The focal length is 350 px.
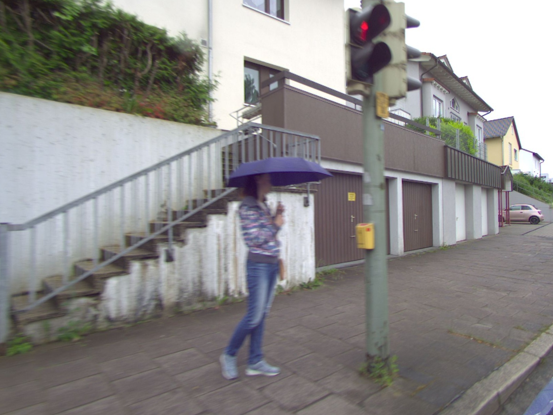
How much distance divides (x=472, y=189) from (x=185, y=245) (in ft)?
46.8

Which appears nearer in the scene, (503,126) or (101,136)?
(101,136)

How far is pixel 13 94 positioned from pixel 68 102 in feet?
2.43

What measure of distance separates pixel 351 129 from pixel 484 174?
34.4 feet

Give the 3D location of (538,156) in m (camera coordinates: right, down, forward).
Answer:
(42.76, -8.04, 55.62)

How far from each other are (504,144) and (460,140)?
29.2 m

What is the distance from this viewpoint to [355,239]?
874 cm

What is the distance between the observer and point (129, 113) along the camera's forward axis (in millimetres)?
5270

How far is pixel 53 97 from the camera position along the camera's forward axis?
4962 mm

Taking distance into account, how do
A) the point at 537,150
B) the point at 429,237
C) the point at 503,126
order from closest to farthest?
1. the point at 429,237
2. the point at 503,126
3. the point at 537,150

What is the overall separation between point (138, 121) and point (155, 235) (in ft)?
6.05

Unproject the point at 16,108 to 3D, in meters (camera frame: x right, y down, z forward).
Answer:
(-3.25, -1.20, 4.44)

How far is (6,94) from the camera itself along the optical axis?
438cm

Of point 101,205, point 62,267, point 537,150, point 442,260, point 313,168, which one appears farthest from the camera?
point 537,150

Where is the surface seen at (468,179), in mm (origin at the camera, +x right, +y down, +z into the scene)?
(7835, -1082, 13986)

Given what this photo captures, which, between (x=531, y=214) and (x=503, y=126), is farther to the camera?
(x=503, y=126)

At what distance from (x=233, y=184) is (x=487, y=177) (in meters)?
16.1

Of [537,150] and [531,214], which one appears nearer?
[531,214]

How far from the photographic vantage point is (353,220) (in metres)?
8.70

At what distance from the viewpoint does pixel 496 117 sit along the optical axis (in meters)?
42.3

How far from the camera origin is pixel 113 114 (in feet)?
17.0

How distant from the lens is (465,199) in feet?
48.6

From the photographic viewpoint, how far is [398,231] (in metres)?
9.89
